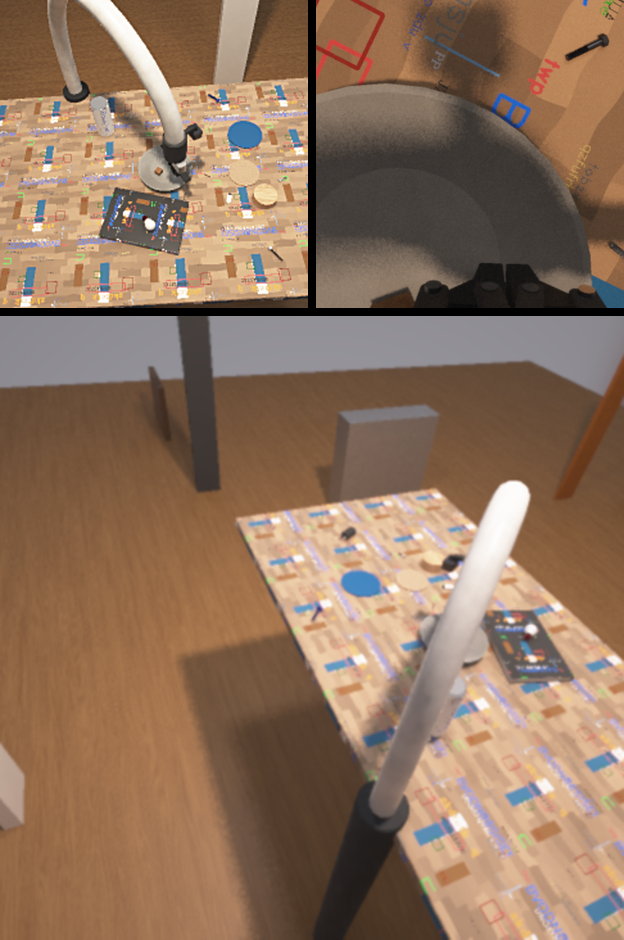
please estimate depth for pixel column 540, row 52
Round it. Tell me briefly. Estimated at 15 cm.
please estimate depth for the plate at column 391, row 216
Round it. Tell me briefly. Estimated at 16 cm.
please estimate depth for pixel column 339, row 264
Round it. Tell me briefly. Estimated at 16 cm.
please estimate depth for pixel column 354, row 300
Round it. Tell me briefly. Estimated at 16 cm.
